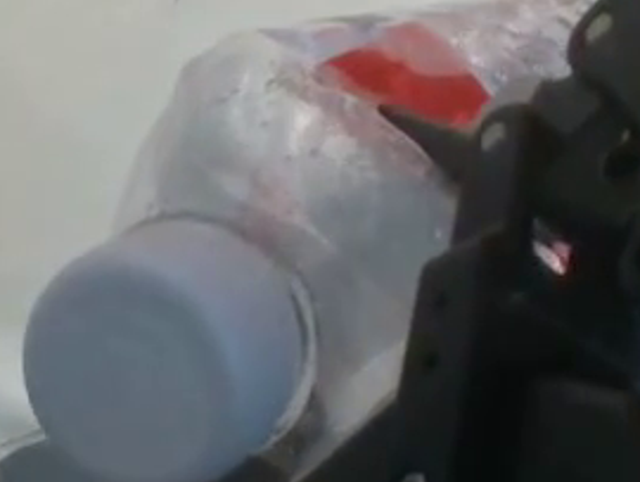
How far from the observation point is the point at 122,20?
465mm

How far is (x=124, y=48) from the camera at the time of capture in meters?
0.481

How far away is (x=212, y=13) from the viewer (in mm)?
497

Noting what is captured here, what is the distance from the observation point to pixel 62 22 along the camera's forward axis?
1.456 feet

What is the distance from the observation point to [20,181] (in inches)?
20.38

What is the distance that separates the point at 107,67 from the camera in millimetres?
485
